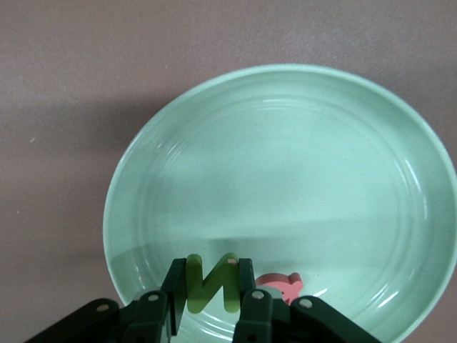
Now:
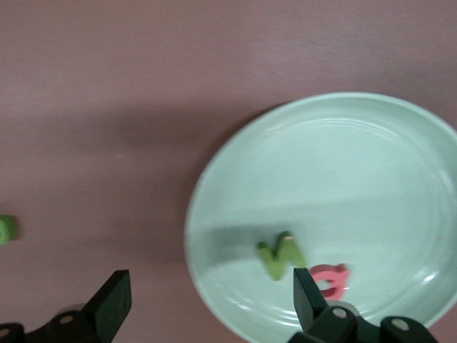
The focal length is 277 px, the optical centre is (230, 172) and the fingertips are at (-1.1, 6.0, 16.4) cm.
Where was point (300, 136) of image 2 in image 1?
[243, 121]
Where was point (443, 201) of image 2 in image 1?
[413, 202]
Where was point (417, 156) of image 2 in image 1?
[382, 148]
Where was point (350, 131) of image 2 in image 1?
[303, 115]
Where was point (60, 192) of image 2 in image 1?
out of view
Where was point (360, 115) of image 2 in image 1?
[313, 96]
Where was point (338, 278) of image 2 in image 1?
[289, 290]
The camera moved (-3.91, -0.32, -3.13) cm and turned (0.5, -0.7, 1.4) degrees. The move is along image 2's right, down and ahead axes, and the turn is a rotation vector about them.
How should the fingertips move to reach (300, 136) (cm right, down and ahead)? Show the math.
In image 1: (243, 121)
Lens distortion: small
Corrected for the turn = (243, 121) rotated by (-0.5, 0.7, -1.4) degrees = (245, 123)
Shift in x = 245 - 300 = -55 px
Pixels from centre = 245 - 230 = 15 px
Depth = (focal length * move right - pixels from centre * move ahead) / shift = (277 * (-3.91) - 15 * (-3.13)) / (-55) = (-1083.07 - (-46.95)) / (-55) = -1036.12 / (-55) = 18.8 cm
Right of the camera = (x - centre x) * depth / focal length = (300 - 230) * 18.8 / 277 = 4.8 cm
Down from the camera = (y - centre y) * depth / focal length = (136 - 172) * 18.8 / 277 = -2.4 cm
Offset = (right, down, depth) - fingertips = (4.8, -2.4, 18.8) - (-1.1, 6.0, 16.4) = (5.9, -8.4, 2.4) cm
Between the fingers? no
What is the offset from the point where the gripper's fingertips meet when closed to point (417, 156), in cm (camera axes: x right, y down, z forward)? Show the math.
In image 1: (382, 148)
Lens distortion: small
Corrected for the turn = (382, 148) rotated by (-0.5, 0.7, -1.4) degrees = (386, 147)
Shift in x = 386 - 417 = -31 px
Pixels from centre = 386 - 230 = 156 px
Depth = (focal length * move right - pixels from centre * move ahead) / shift = (277 * (-3.91) - 156 * (-3.13)) / (-31) = (-1083.07 - (-488.28)) / (-31) = -594.79 / (-31) = 19.2 cm
Right of the camera: about 13.2 cm
Down from the camera: about -1.1 cm
Offset = (right, down, depth) - fingertips = (13.2, -1.1, 19.2) - (-1.1, 6.0, 16.4) = (14.3, -7.1, 2.8) cm
Between the fingers? no
